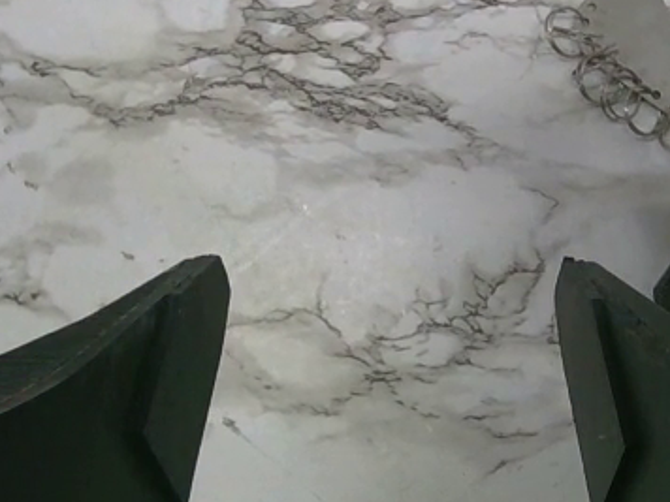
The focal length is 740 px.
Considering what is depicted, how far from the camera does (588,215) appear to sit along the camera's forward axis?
306 millimetres

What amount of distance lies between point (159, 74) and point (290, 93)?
0.060m

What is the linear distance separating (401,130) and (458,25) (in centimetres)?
5.6

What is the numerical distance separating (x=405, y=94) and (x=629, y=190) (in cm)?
10.6

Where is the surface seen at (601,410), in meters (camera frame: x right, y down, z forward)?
(0.043, 0.026, 0.119)

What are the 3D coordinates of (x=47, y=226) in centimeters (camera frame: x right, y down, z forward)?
(-12.2, -1.1, 33.1)

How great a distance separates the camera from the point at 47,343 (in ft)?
0.344

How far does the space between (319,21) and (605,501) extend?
0.863 feet

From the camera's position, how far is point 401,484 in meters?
0.300

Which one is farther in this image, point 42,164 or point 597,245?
point 42,164

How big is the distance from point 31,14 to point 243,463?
0.222 meters

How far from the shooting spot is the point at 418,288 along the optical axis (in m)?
0.310

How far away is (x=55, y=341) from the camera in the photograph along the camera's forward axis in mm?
104

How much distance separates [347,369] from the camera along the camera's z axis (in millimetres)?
309

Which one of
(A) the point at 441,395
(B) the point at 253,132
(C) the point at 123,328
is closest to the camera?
(C) the point at 123,328

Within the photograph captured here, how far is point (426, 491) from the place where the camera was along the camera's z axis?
0.981 feet

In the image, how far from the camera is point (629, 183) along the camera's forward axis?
12.05 inches

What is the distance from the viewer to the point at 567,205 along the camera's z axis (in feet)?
1.010

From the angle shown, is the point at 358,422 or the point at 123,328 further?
the point at 358,422

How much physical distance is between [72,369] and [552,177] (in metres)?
0.255

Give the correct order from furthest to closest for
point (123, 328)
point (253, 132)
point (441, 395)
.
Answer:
point (253, 132)
point (441, 395)
point (123, 328)

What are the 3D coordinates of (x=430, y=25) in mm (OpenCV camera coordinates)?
(43, -102, 325)
